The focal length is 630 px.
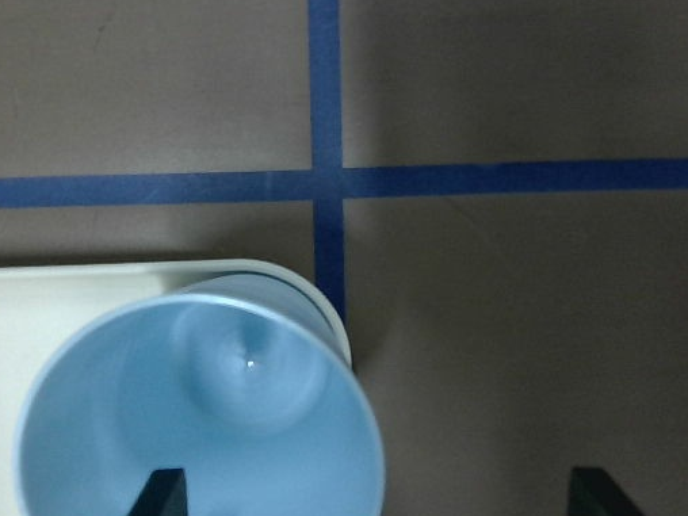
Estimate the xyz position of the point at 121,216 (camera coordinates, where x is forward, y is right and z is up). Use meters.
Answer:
(0.205, -0.073, 0.014)

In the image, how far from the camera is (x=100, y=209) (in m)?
0.20

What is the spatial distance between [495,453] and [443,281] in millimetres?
64

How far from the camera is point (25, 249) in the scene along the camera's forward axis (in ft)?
0.68

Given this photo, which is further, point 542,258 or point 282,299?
point 542,258

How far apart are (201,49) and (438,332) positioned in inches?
4.74

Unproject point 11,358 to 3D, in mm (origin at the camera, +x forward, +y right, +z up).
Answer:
(210, -112, -34)

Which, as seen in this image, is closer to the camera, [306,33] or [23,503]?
[23,503]

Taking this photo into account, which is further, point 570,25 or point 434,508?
point 434,508

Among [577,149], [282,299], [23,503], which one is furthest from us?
[577,149]

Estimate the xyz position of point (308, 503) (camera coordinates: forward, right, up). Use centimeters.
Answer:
(17.0, -1.0, -6.6)

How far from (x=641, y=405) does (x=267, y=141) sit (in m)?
0.16

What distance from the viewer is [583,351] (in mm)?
216

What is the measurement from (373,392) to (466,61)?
0.373 ft

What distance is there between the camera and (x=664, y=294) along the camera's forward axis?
0.698ft

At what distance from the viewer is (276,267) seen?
20.1cm

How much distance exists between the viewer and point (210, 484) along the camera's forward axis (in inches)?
7.40

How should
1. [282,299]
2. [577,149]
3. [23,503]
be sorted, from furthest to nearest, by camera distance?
[577,149], [282,299], [23,503]

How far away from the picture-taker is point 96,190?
0.668ft

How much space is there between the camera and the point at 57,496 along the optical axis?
14.1cm

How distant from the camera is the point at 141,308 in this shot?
0.16 meters

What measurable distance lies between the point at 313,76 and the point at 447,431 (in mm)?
128
